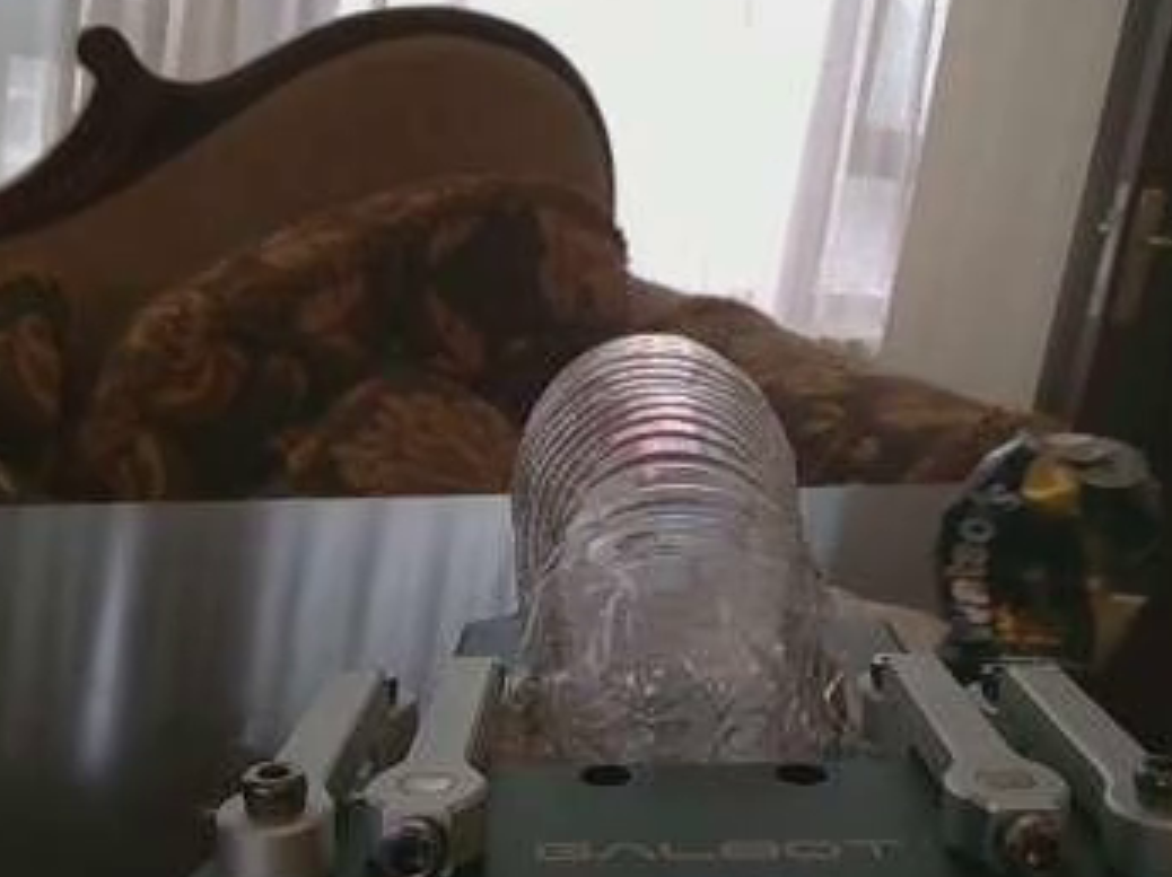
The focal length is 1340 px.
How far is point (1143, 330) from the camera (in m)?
2.270
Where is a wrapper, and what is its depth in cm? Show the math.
Position in the image: (1048, 540)
Opposite edges: (936, 556), (1152, 549)
Apparent span = sqrt((1152 - 936)^2 + (556 - 549)^2) = 216 px
Real span ≈ 8.9 cm
Depth = focal length * real span / apparent span = 1340 * 8.9 / 216 = 55.2 cm
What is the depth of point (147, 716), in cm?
40.4
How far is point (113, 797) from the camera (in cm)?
35.9
